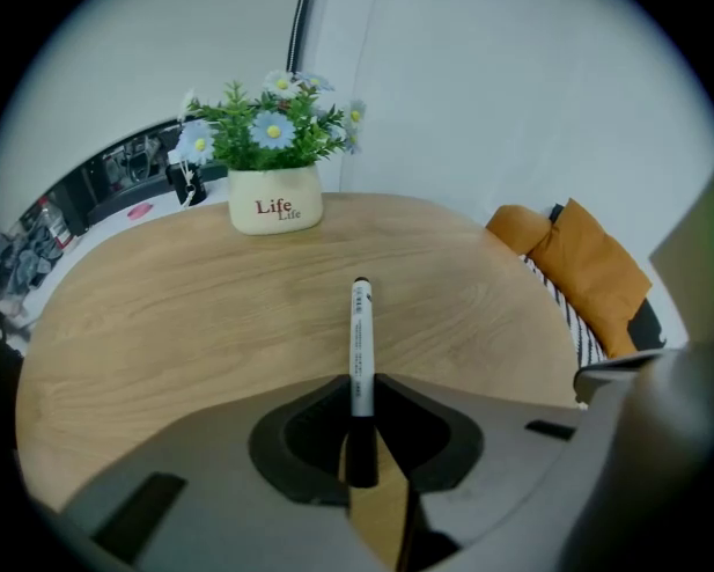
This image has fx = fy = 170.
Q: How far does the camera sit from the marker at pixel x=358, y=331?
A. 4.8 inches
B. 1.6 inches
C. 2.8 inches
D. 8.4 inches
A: A. 4.8 inches
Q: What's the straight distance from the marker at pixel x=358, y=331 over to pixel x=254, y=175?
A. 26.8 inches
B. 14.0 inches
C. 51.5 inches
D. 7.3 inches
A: D. 7.3 inches
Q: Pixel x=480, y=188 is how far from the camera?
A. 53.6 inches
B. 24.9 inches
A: B. 24.9 inches
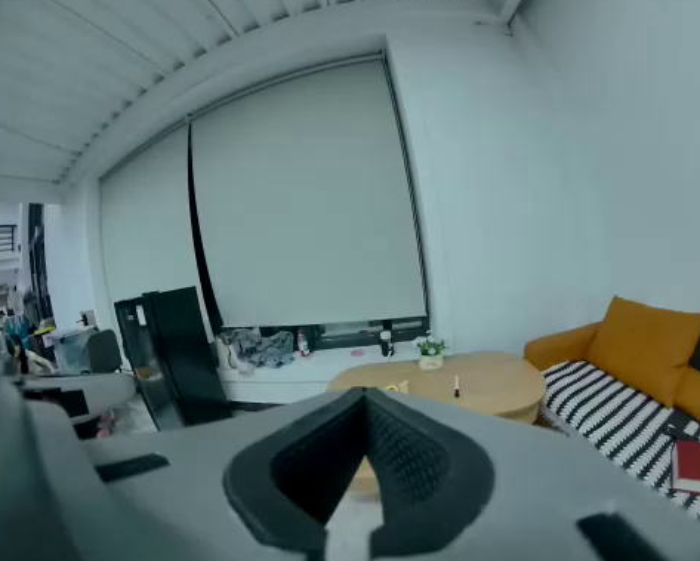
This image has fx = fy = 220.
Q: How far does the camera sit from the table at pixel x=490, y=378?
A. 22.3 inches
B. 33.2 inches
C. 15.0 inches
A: B. 33.2 inches
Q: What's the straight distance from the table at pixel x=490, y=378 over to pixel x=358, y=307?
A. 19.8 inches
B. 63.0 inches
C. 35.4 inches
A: C. 35.4 inches
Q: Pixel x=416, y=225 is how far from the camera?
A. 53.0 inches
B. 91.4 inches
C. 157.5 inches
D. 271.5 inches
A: A. 53.0 inches
